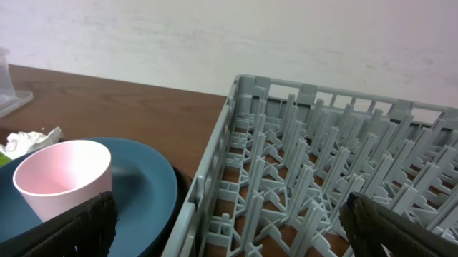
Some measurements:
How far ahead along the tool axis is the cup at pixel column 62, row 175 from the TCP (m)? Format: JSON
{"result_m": 0.124}
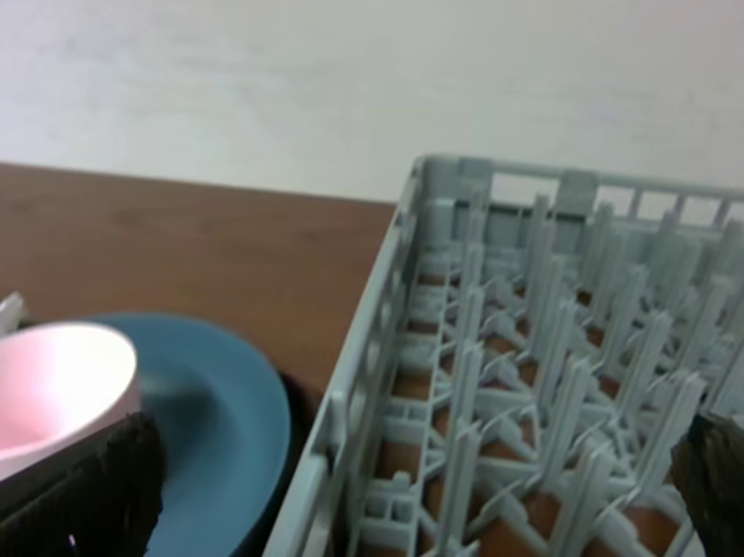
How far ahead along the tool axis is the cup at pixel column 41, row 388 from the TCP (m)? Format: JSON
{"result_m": 0.126}
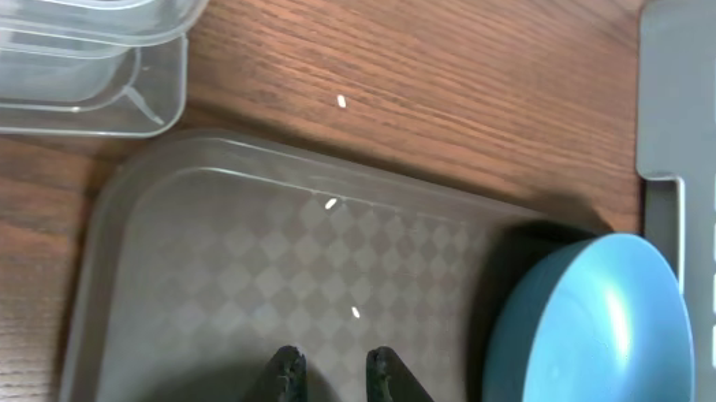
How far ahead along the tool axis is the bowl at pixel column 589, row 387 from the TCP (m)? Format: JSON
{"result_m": 0.174}
